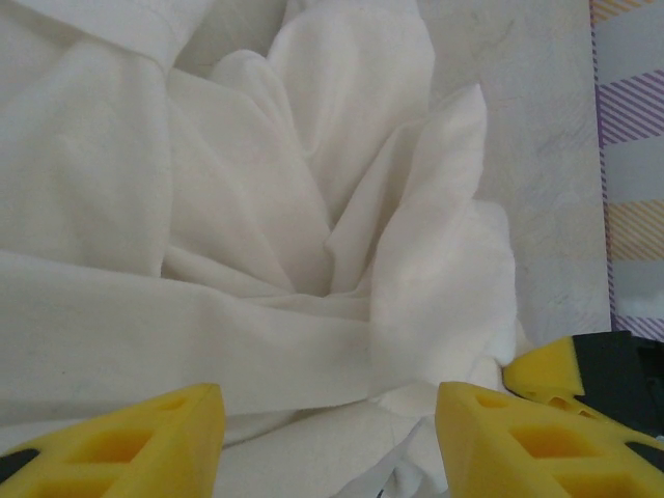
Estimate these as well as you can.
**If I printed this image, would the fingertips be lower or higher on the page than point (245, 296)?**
The fingertips are lower in the image.

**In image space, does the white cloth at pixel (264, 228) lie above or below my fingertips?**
In the image, the white cloth at pixel (264, 228) is above the fingertips.

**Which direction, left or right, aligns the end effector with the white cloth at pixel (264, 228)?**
Going by the photo, left.

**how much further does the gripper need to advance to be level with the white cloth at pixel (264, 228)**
0.078m ahead.

